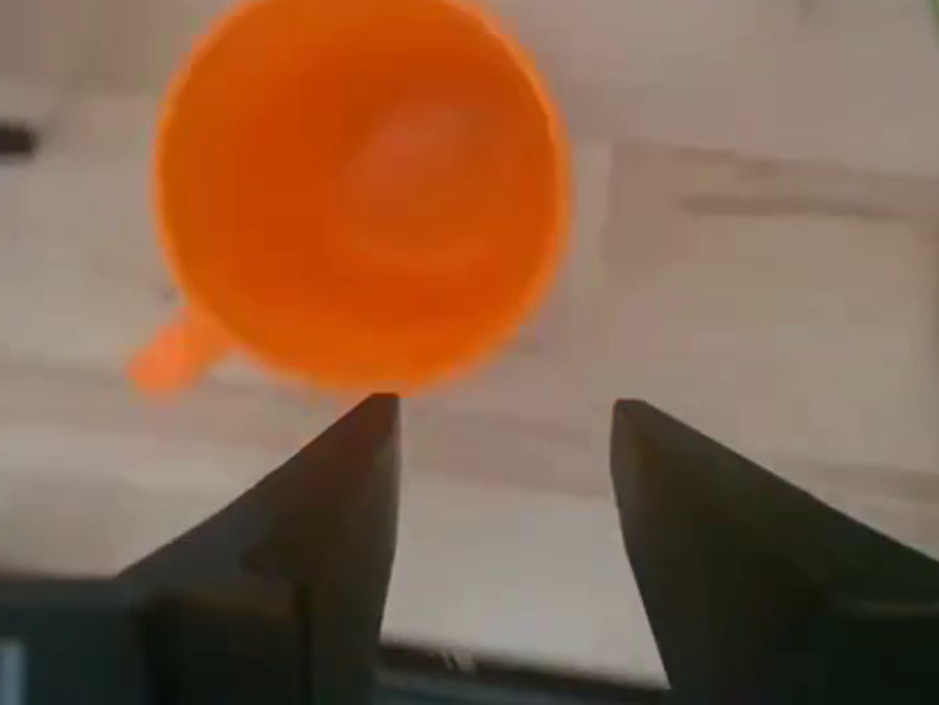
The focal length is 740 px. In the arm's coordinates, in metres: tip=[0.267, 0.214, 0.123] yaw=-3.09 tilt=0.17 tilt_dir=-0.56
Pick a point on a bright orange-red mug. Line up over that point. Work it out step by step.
Bright orange-red mug: at (362, 169)
Going straight down, the gripper lands at: (529, 335)
Gap right in the picture ≈ -0.052 m
Gap up in the picture ≈ 0.027 m
Picture right, in the arm's axes = (cos(yaw), sin(yaw)) = (cos(-3.09), sin(-3.09)) = (-0.999, -0.052)
Picture up, in the arm's axes = (-sin(yaw), cos(yaw)) = (0.052, -0.999)
Move = gap right × picture right + gap up × picture up = -0.052 × (-0.999, -0.052) + 0.027 × (0.052, -0.999) = (0.053, -0.024) m
Target = tip + move = (0.267, 0.214) + (0.053, -0.024) = (0.320, 0.190) m
Length of the move = √(0.053² + (-0.024)²) = 0.058 m
Lined up to begin with (within 0.02 m)? 0.058 ≥ 0.02, so no
